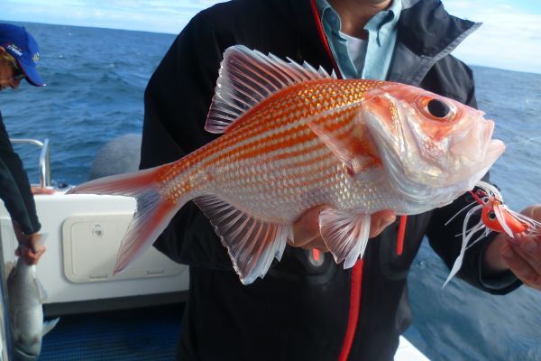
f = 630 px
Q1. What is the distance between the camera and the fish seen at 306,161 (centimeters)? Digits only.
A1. 63.7

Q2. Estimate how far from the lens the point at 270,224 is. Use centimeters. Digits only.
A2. 67.9

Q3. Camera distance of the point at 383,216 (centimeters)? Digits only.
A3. 63.2

